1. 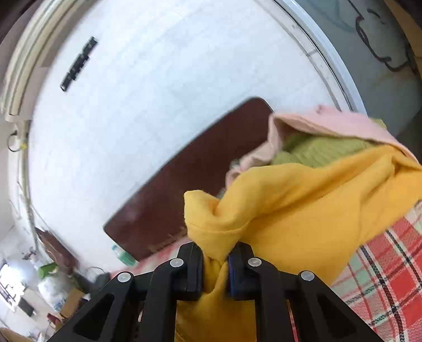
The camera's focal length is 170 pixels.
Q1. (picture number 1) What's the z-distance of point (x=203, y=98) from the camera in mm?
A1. 436 mm or so.

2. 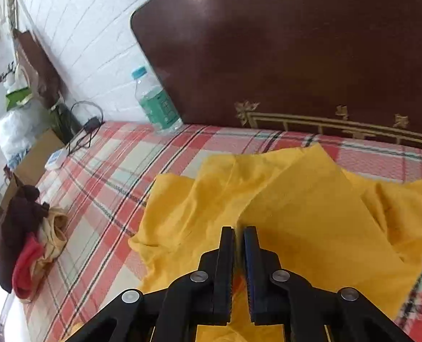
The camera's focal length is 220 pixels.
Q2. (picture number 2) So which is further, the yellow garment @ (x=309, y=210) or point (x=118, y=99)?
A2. It's point (x=118, y=99).

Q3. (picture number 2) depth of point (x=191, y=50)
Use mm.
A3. I'd estimate 281 mm.

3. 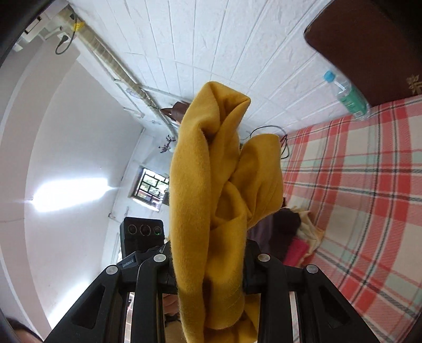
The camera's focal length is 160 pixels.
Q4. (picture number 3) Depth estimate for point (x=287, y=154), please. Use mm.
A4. The depth is 556 mm.

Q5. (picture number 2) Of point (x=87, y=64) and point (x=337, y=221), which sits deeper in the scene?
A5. Point (x=87, y=64) is deeper.

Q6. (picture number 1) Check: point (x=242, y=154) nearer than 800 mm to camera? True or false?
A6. True

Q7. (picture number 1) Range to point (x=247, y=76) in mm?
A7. I'd say 396 mm.

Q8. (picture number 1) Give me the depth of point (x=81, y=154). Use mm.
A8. Somewhere near 545 mm.

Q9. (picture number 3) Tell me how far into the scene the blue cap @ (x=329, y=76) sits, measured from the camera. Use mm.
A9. Maybe 242 mm.

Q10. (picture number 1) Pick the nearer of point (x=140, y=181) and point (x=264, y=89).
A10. The nearer one is point (x=264, y=89).

